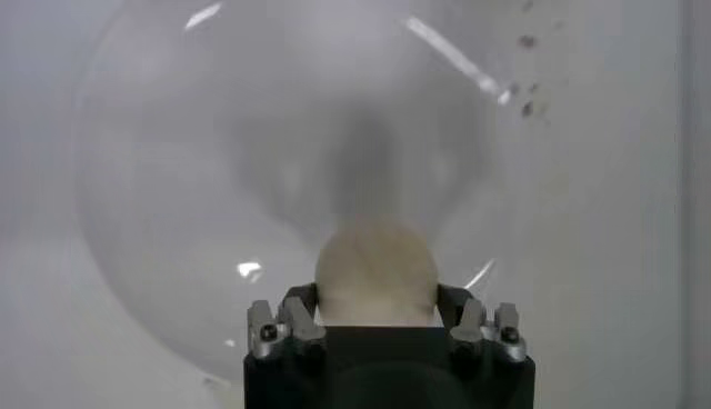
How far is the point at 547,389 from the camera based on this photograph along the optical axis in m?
0.314

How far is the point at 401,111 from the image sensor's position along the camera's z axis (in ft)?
0.928

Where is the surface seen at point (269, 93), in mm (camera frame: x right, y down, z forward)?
(-67, -83, 268)

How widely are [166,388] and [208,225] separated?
0.413 feet

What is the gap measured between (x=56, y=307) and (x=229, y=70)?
0.684 feet

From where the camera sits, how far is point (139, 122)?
252 millimetres

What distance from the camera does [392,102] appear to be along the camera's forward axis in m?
0.281

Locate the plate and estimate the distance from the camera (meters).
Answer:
(168,200), 0.261 meters

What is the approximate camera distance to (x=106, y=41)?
0.829 feet

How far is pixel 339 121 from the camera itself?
0.277 meters

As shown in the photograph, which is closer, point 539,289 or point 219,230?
point 219,230

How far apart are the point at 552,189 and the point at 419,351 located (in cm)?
22.3

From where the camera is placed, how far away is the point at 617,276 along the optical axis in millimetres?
318

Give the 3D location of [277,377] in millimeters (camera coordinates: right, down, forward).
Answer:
(-30, 62, 132)

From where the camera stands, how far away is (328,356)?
14.4 cm

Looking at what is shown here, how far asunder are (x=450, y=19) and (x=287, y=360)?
0.857 ft
